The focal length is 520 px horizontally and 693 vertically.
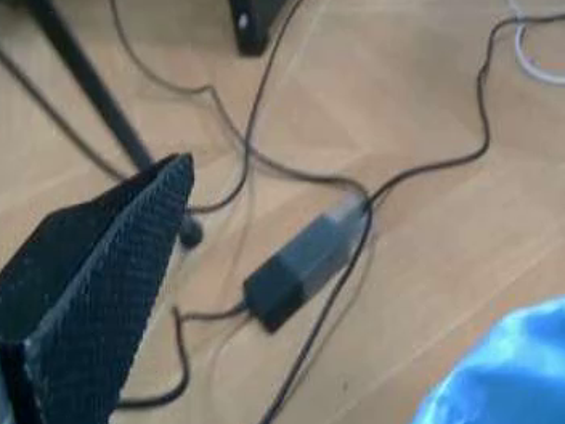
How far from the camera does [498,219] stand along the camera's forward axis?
0.63 m

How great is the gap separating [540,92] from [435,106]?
0.17 m

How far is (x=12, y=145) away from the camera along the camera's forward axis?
39.71 inches

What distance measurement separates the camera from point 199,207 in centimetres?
76.1

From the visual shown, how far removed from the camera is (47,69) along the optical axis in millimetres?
1181

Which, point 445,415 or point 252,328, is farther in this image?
point 252,328

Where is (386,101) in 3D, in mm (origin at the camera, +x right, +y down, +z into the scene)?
(175, -138, 839)

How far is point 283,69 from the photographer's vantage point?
3.208 feet

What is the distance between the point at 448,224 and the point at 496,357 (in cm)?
42.4

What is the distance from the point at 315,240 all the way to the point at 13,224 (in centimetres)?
49.8

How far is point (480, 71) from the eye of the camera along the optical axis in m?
0.81

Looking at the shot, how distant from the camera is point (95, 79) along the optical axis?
55.3cm

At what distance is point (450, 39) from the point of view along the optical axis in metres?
0.92

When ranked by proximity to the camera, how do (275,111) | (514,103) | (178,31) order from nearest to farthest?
(514,103) < (275,111) < (178,31)

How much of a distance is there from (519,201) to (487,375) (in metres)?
0.46

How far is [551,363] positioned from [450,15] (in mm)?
841

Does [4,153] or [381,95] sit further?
[4,153]

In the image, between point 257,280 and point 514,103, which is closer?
point 257,280

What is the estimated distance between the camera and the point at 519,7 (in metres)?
0.95

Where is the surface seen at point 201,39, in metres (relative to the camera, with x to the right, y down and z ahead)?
(-0.170, -0.282, 1.138)

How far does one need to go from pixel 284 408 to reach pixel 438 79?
1.685 ft

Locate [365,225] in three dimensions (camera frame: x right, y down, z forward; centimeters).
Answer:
(10.8, 1.2, 65.2)

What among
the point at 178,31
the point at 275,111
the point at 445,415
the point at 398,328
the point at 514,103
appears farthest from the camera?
the point at 178,31
